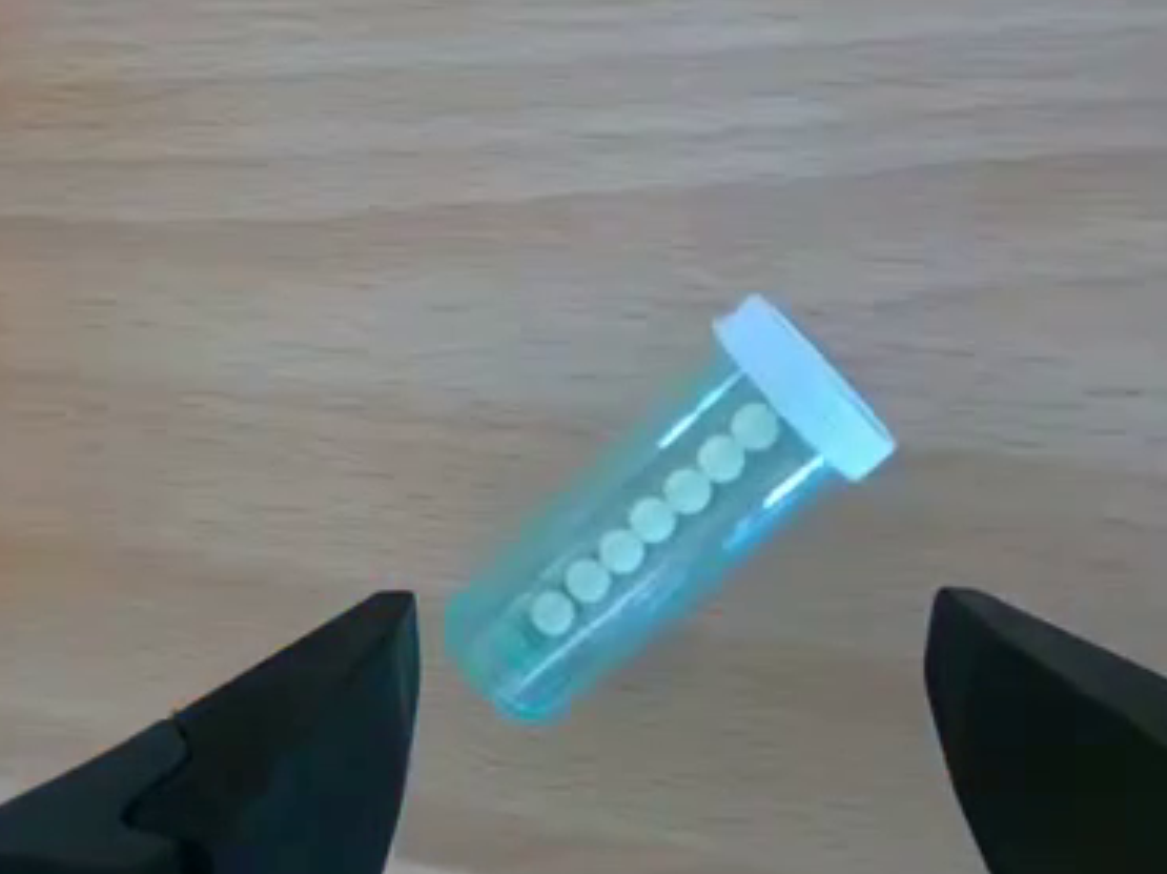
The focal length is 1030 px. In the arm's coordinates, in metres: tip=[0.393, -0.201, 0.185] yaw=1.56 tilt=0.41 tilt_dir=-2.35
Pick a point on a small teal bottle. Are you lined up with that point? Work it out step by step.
Small teal bottle: at (764, 437)
Going straight down, the gripper lands at: (739, 567)
Gap right in the picture ~ 0.004 m
Gap up in the picture ~ 0.018 m
Picture right, in the arm's axes = (cos(yaw), sin(yaw)) = (cos(1.56), sin(1.56)) = (0.011, 1.000)
Picture up, in the arm's axes = (-sin(yaw), cos(yaw)) = (-1.000, 0.011)
Move = gap right * picture right + gap up * picture up = 0.004 * (0.011, 1.000) + 0.018 * (-1.000, 0.011) = (-0.018, 0.004) m
Target = tip + move = (0.393, -0.201) + (-0.018, 0.004) = (0.375, -0.197) m
Length of the move = sqrt((-0.018)**2 + 0.004**2) = 0.018 m
Lined up (within 0.02 m)? 0.018 < 0.02, so yes
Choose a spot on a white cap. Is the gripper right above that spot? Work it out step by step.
White cap: at (812, 395)
Going straight down, the gripper lands at: (739, 567)
Gap right in the picture ~ 0.010 m
Gap up in the picture ~ 0.024 m
Picture right, in the arm's axes = (cos(yaw), sin(yaw)) = (cos(1.56), sin(1.56)) = (0.011, 1.000)
Picture up, in the arm's axes = (-sin(yaw), cos(yaw)) = (-1.000, 0.011)
Move = gap right * picture right + gap up * picture up = 0.010 * (0.011, 1.000) + 0.024 * (-1.000, 0.011) = (-0.024, 0.010) m
Target = tip + move = (0.393, -0.201) + (-0.024, 0.010) = (0.369, -0.191) m
Length of the move = sqrt((-0.024)**2 + 0.010**2) = 0.026 m
Lined up (within 0.02 m)? 0.026 >= 0.02, so no
